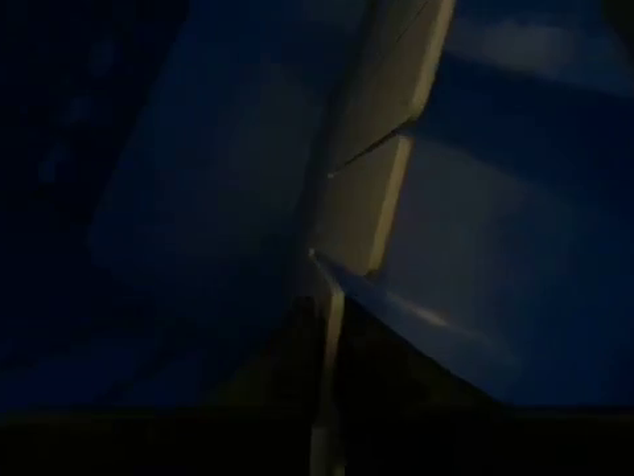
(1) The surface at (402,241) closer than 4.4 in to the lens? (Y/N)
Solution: N
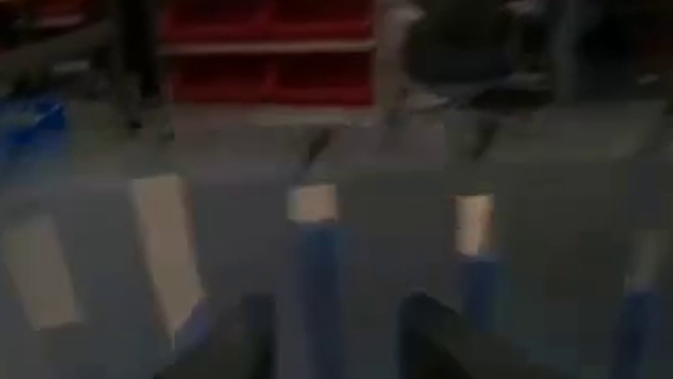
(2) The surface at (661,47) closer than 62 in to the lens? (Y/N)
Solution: N
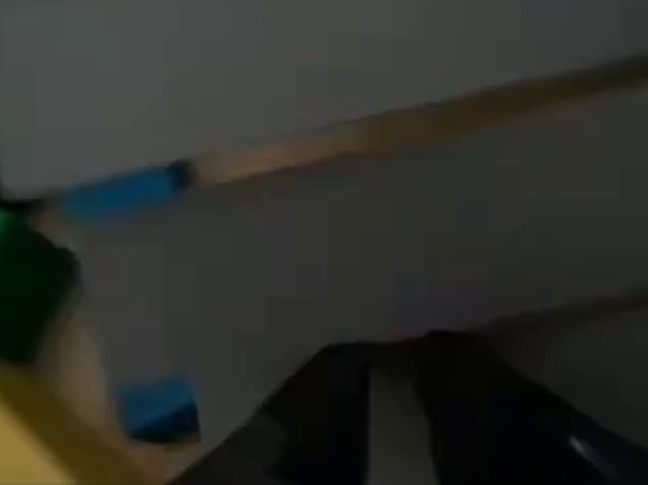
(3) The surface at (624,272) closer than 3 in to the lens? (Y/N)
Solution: N
